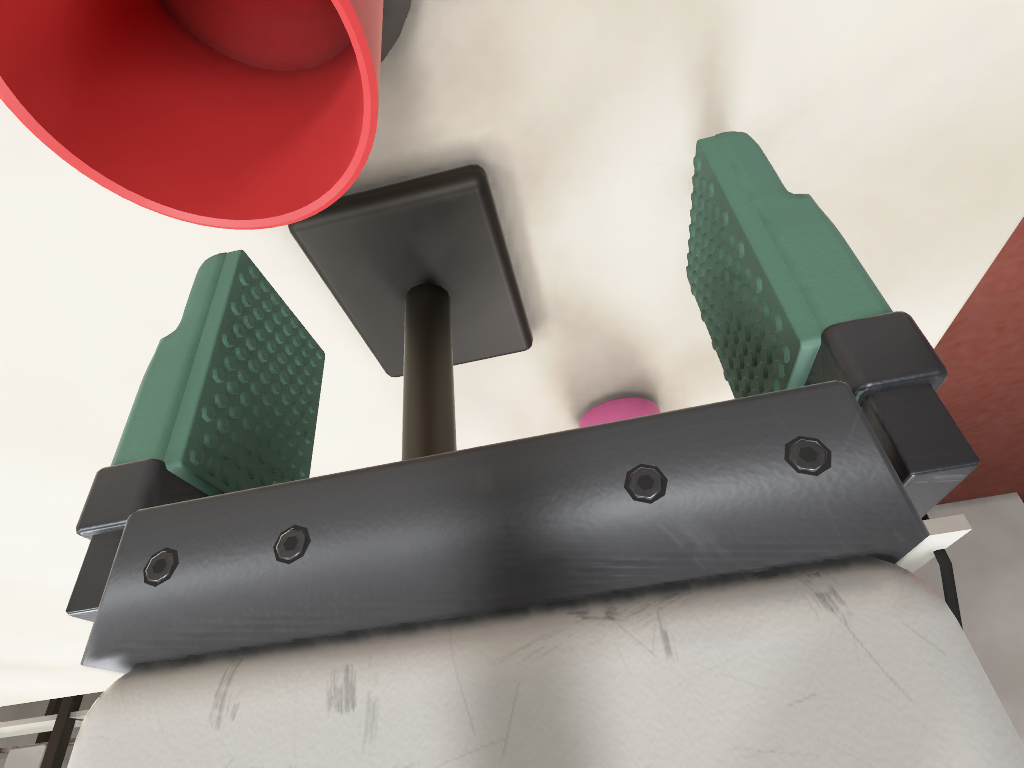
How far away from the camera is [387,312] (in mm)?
378

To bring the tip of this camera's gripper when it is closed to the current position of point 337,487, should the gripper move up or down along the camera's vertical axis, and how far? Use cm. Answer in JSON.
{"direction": "down", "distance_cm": 4.1}

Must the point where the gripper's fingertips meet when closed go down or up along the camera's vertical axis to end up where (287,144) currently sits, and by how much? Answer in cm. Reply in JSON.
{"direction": "up", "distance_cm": 6.3}

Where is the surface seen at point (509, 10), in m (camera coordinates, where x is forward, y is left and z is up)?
(0.255, 0.001, 0.171)

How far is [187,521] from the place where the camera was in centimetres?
7.3

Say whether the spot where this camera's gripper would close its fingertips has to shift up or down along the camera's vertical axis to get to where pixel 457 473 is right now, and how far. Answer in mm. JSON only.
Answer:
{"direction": "down", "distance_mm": 39}

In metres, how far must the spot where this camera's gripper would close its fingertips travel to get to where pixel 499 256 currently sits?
0.226

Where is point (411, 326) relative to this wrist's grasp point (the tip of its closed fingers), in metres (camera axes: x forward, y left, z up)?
(0.213, 0.055, 0.007)

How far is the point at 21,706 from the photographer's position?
3.700 metres

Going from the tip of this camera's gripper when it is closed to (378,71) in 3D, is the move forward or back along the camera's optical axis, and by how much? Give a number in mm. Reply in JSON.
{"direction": "forward", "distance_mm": 34}

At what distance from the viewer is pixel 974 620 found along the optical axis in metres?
2.891

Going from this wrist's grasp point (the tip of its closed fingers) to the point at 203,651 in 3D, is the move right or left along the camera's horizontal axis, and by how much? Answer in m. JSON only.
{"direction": "left", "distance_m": 0.029}

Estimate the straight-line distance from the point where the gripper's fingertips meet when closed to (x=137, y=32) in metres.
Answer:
0.178

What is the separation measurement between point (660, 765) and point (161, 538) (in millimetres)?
65

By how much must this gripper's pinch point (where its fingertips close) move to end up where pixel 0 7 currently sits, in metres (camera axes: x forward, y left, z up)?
(0.015, 0.125, 0.069)

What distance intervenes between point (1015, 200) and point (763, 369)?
16.89 inches

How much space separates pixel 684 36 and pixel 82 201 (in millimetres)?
334

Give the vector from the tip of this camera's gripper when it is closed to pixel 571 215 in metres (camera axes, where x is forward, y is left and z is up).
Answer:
(0.223, -0.045, 0.079)

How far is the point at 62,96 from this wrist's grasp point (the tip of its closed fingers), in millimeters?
143

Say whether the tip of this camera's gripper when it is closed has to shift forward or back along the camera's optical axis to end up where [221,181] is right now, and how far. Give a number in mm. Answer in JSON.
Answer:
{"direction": "forward", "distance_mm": 67}
